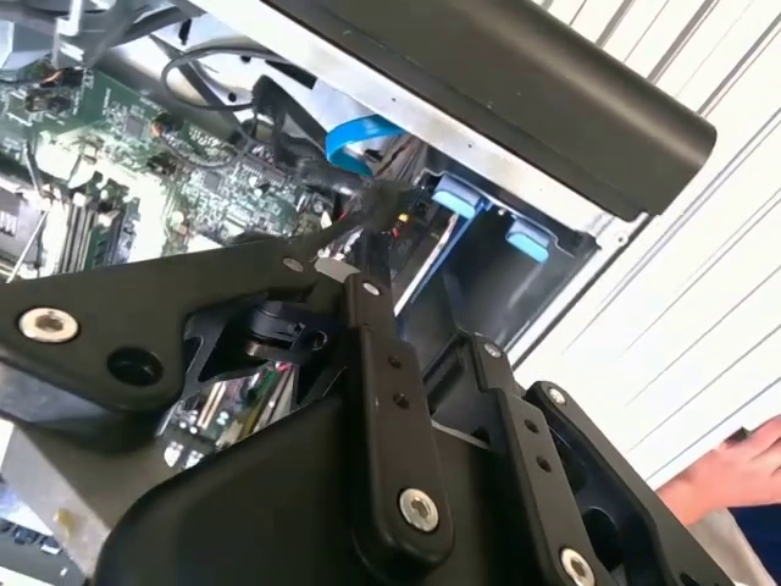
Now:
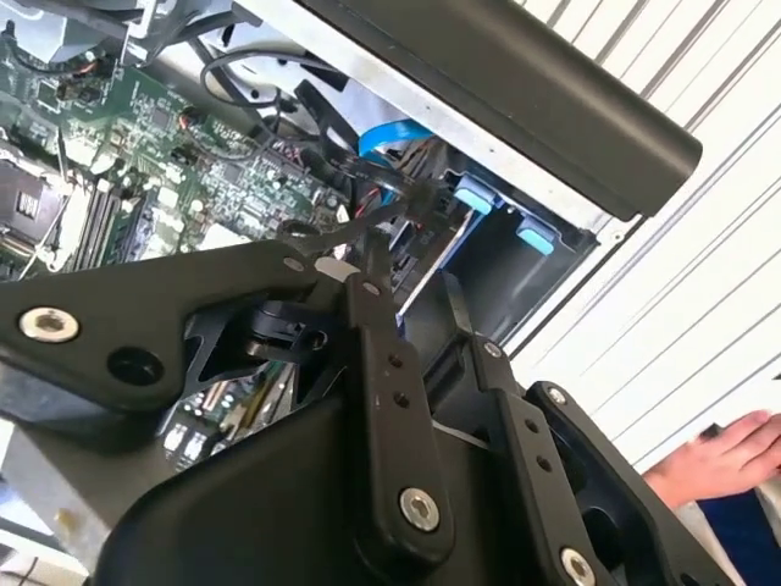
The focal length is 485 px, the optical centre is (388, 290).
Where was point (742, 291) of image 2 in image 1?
[767, 287]
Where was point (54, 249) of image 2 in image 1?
[36, 267]
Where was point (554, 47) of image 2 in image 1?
[537, 22]
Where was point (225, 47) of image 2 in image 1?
[183, 45]
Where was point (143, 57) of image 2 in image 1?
[78, 57]
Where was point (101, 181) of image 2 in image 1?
[77, 195]
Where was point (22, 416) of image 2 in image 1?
on the gripper
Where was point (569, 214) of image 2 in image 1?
[564, 215]
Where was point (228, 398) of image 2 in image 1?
[223, 415]
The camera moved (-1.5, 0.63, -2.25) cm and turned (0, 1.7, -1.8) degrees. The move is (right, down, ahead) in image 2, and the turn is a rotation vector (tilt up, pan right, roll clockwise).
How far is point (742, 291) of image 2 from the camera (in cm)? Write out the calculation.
In image 1: (767, 287)
Lens distortion: small
Corrected for the turn = (767, 287) rotated by (0, -1.7, 1.8) degrees = (744, 298)
Disparity in y = 298 - 291 = 7 px, too small to triangulate
Depth by eye: about 37.5 cm
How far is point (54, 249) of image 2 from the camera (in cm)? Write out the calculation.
In image 1: (36, 267)
Lens distortion: small
Corrected for the turn = (36, 267) rotated by (0, -1.7, 1.8) degrees = (14, 255)
Disparity in x = 14 - 54 = -40 px
Pixels from centre = 14 - 388 = -374 px
Depth = (focal length * move right - pixels from centre * move ahead) / disparity = (485 * (-1.5) - (-374) * (-2.25)) / (-40) = (-727.5 - 841.5) / (-40) = -1569 / (-40) = 39.2 cm
